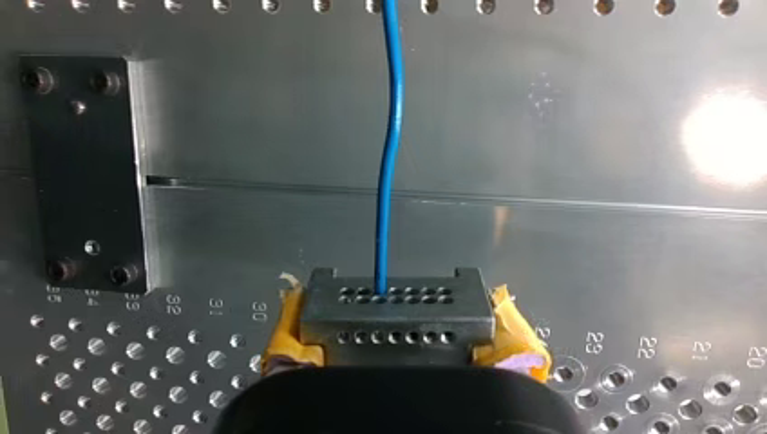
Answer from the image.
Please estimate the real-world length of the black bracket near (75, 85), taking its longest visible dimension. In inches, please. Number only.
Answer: 3.9
